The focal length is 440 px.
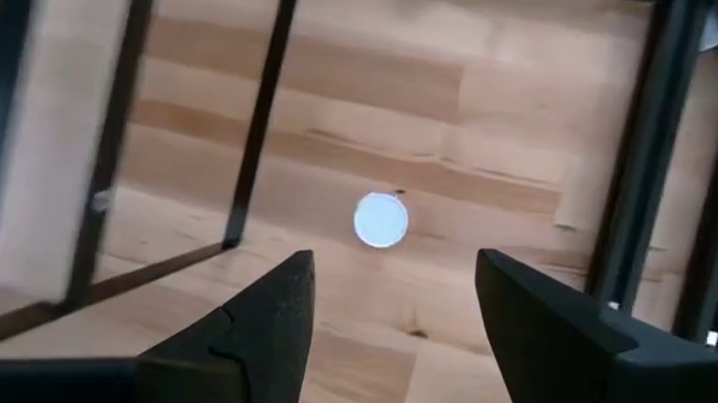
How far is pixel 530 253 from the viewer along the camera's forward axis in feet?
0.883

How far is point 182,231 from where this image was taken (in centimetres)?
28.7

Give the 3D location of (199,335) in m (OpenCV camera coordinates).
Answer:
(-0.024, 0.020, 0.064)

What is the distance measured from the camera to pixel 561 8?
0.263 m

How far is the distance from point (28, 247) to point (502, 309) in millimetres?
326

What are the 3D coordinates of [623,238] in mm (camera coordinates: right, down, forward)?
(150, 21, 245)

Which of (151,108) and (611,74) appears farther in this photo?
(151,108)

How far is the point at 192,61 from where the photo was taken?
0.282m

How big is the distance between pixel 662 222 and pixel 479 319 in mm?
124

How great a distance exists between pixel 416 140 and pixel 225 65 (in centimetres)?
13.3

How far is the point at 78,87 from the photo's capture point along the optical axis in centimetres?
28.7

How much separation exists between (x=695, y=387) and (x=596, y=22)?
0.275 m

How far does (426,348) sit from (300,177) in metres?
0.136

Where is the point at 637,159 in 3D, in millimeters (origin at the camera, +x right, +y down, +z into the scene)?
(159, -24, 245)

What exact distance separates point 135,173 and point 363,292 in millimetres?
170

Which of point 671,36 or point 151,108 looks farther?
point 151,108

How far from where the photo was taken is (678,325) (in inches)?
10.19

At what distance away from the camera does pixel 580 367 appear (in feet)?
0.212

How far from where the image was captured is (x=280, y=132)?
11.01 inches

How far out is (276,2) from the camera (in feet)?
0.908
